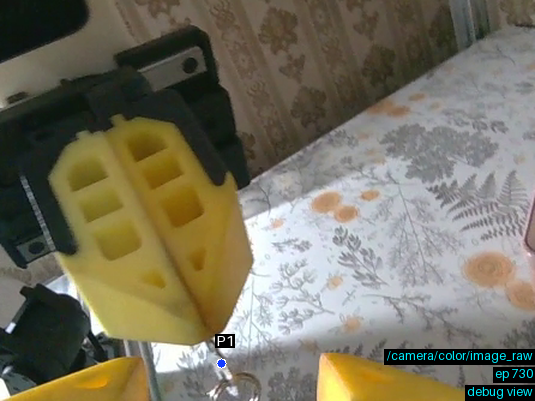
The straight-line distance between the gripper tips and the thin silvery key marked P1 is 0.38 m.
